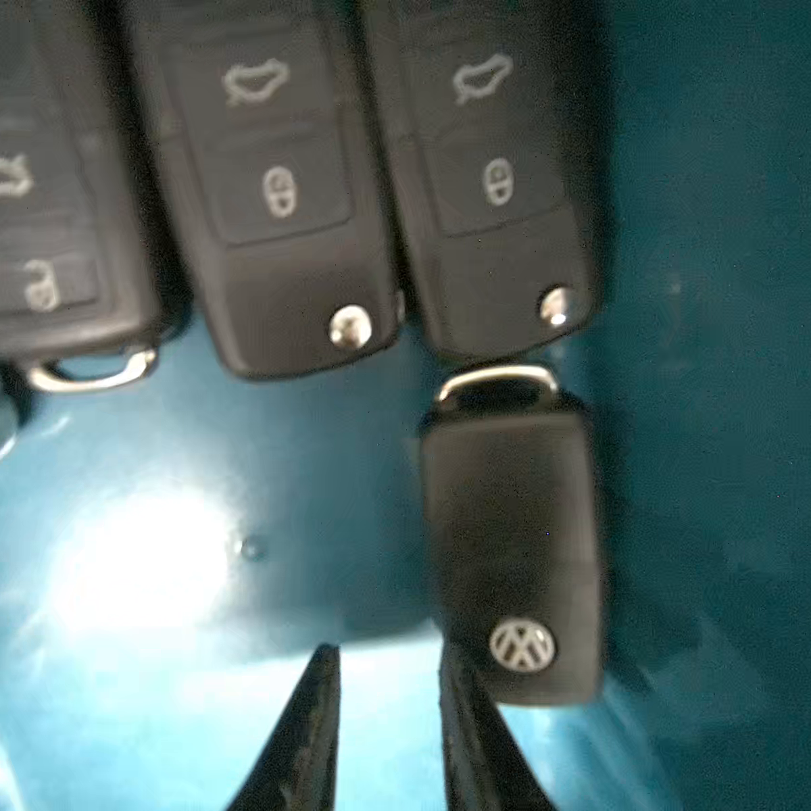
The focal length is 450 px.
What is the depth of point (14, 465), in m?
0.089
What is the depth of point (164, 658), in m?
0.102
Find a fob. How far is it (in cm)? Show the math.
Pixel: (508, 471)
Edge pixels: (429, 543), (598, 529)
Apparent span = sqrt((598 - 429)^2 + (543 - 529)^2) = 170 px
Physical span ≈ 3.1 cm
Distance from the camera = focal length * physical span / apparent span = 450 * 3.1 / 170 = 8.2 cm
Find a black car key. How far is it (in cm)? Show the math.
Pixel: (251, 91)
Edge pixels: (168, 196), (373, 154)
Apparent span = sqrt((373 - 168)^2 + (196 - 154)^2) = 209 px
Physical span ≈ 3.1 cm
Distance from the camera = focal length * physical span / apparent span = 450 * 3.1 / 209 = 6.7 cm
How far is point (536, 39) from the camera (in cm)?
6.6
